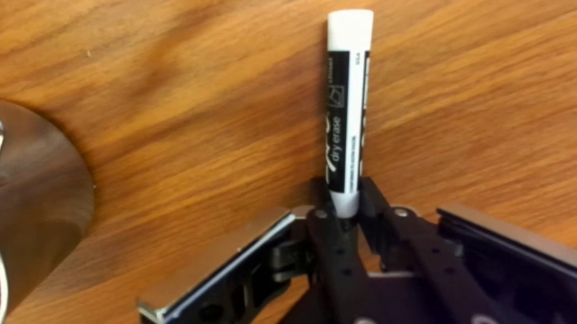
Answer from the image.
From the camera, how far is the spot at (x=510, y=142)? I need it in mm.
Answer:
About 167 millimetres
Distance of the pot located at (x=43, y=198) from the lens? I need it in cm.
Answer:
About 12.8 centimetres
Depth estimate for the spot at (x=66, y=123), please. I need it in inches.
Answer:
About 6.2 inches
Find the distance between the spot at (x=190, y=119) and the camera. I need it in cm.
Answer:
About 15.9 centimetres
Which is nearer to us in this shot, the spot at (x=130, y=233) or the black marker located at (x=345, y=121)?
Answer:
The black marker located at (x=345, y=121)
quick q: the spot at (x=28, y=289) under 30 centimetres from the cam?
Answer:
Yes
